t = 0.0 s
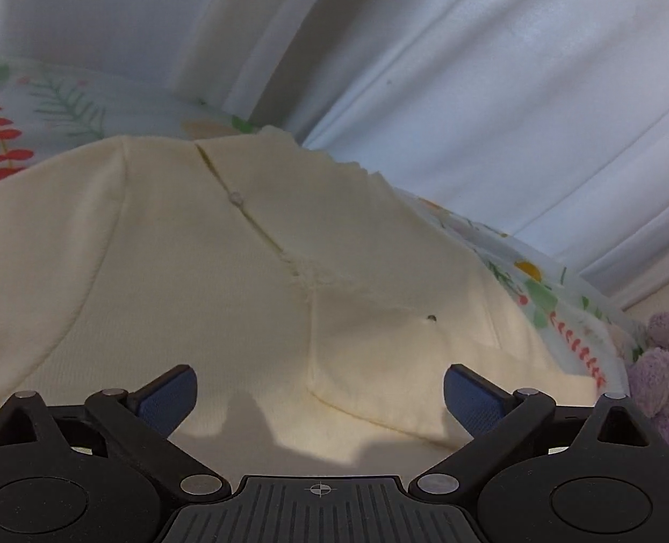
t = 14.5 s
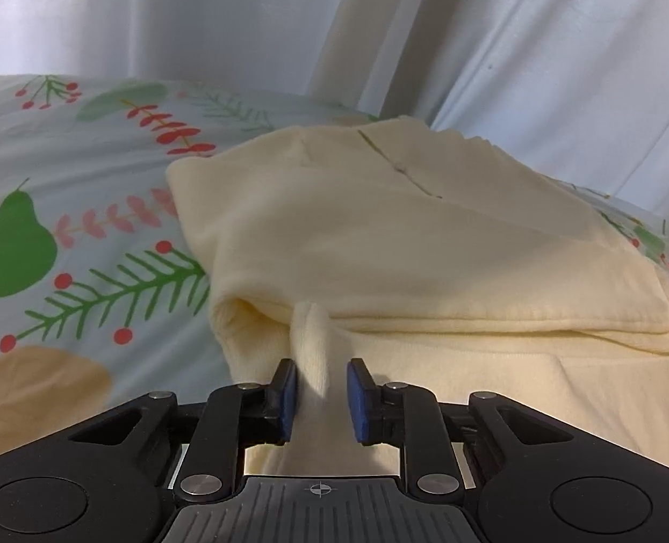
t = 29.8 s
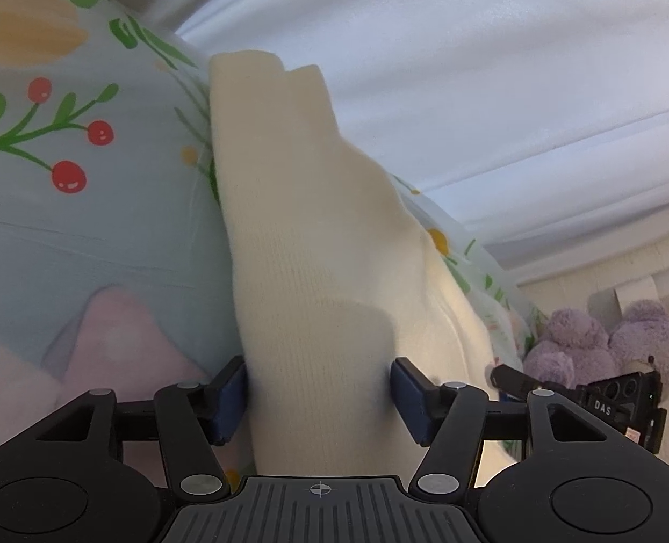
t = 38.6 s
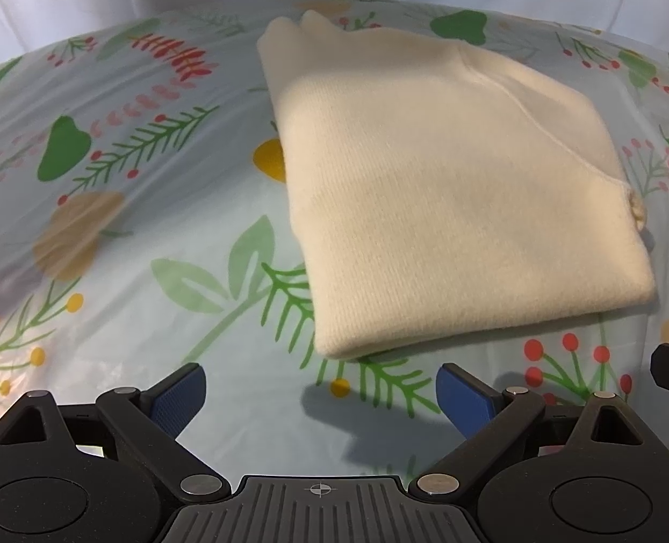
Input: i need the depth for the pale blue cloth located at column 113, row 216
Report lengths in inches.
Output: About 9.7in from the camera.
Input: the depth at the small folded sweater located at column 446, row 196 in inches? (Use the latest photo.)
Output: Roughly 7.5in from the viewpoint.
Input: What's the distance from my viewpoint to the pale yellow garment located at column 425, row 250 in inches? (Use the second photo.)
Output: The depth is 9.7in.
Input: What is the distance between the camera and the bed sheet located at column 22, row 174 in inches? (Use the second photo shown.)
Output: 8.4in.
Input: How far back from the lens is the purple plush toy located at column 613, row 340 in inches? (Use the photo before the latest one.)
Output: It's 21.9in away.
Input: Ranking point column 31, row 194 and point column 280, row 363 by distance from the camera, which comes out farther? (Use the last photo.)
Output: Point column 31, row 194 is the farther one.
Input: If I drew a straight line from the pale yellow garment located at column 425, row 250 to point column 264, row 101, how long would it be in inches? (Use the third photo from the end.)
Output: Looks like 8.4in.
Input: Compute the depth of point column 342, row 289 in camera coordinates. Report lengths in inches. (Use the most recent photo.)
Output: The depth is 7.2in.
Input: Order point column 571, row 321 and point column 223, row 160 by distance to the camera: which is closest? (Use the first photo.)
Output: Closer: point column 223, row 160
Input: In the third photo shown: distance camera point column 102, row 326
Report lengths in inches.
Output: Close to 4.5in.
